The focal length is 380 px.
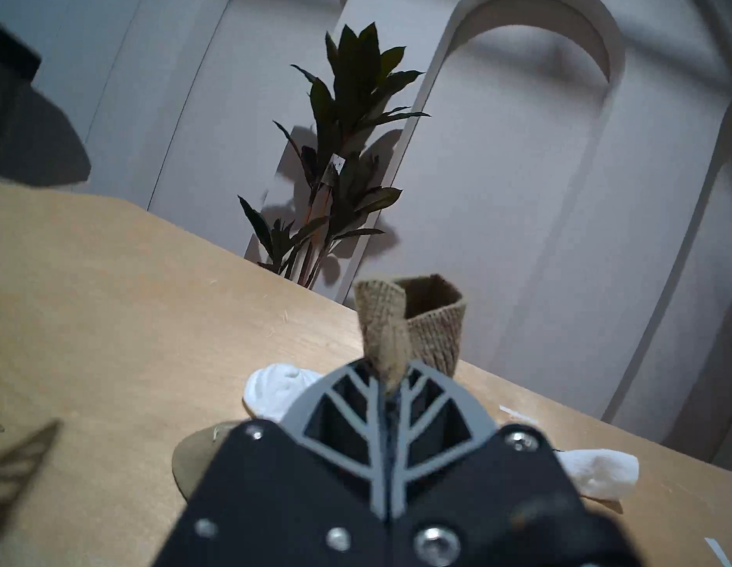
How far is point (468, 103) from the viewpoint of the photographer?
1724 millimetres

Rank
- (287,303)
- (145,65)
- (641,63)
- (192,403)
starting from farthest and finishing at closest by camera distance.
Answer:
1. (145,65)
2. (641,63)
3. (287,303)
4. (192,403)

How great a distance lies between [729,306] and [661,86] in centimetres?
110.7

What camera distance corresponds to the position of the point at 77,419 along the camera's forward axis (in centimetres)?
16.7

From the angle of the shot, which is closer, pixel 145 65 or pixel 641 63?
pixel 641 63

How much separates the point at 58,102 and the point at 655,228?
2944 mm

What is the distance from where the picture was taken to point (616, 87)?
1.43 meters

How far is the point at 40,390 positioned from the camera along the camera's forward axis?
0.555 feet

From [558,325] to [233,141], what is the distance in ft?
6.13

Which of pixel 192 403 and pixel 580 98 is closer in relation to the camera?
pixel 192 403

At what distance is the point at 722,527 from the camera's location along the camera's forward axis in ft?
0.85

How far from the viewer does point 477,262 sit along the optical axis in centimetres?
179.3

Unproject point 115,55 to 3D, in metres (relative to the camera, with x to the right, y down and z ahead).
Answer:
(-1.434, -1.264, 1.867)

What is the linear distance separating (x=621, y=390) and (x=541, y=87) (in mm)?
1517

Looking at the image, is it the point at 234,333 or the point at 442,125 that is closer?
the point at 234,333

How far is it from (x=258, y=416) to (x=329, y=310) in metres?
0.26

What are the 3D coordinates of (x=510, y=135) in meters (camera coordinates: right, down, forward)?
(0.687, -0.702, 1.696)

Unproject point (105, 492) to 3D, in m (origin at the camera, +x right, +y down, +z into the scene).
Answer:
(-0.104, 0.084, 0.138)

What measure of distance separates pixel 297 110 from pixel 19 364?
77.33 inches

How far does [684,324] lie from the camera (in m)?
1.59

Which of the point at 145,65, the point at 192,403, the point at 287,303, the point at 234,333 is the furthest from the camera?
the point at 145,65

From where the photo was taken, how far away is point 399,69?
62.35 inches

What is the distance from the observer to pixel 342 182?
5.163 ft
